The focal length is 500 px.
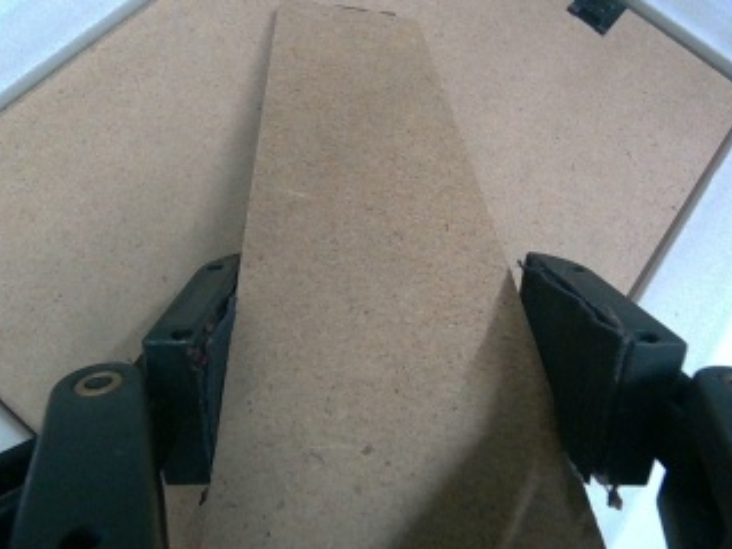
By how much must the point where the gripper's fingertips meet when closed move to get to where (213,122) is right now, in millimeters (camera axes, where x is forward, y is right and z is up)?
(47, -48, 44)

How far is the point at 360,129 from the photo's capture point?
108 mm

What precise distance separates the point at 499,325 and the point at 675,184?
12.3 cm

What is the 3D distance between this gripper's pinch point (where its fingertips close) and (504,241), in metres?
0.061

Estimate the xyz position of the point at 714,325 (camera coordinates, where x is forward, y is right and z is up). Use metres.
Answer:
(0.151, 0.104, -0.015)

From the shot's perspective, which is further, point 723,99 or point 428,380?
point 723,99

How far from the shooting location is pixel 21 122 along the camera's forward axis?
0.480 ft

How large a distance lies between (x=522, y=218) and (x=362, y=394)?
0.337 ft

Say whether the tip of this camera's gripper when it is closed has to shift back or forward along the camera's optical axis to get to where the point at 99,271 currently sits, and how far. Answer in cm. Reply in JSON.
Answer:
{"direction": "forward", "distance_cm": 2.7}

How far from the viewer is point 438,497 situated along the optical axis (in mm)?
67

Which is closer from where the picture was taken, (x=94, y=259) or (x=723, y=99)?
(x=94, y=259)

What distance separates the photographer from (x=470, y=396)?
2.97 inches

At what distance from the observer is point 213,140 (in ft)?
0.503

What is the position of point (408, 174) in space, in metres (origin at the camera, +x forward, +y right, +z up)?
(0.102, 0.008, 0.020)

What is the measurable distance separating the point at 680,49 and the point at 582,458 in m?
0.182

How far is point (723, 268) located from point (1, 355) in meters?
0.210

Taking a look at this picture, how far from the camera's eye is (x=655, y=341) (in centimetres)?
6.5

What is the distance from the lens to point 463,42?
0.178 m

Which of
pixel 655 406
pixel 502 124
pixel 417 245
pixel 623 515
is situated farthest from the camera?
pixel 502 124

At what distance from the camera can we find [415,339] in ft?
0.259

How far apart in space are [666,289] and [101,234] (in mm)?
168

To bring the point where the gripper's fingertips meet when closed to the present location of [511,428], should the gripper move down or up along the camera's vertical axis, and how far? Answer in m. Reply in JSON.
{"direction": "down", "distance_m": 0.027}

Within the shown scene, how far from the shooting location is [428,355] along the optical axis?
78mm

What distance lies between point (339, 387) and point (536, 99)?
0.140 m

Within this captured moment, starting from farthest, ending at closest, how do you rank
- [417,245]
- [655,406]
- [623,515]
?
[623,515]
[417,245]
[655,406]

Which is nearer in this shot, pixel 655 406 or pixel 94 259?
pixel 655 406

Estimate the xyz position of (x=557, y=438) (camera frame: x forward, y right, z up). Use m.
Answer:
(0.075, 0.028, -0.024)
